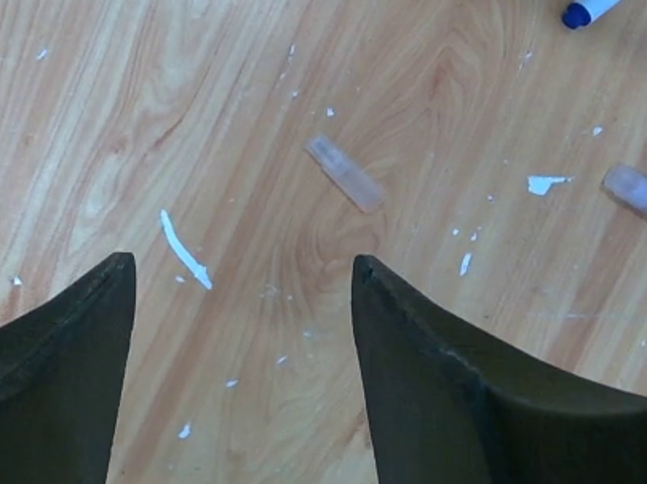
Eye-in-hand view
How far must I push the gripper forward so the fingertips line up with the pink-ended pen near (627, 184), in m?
0.066m in the pointing direction.
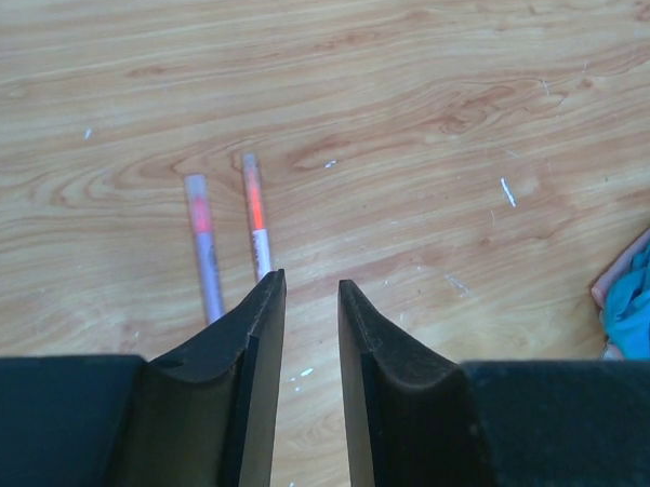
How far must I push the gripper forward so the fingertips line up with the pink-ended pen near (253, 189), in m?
0.128m in the pointing direction.
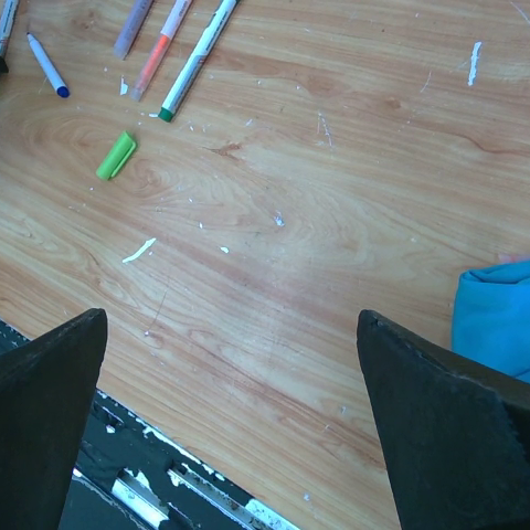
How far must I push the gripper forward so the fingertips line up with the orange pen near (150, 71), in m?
0.248m in the pointing direction.
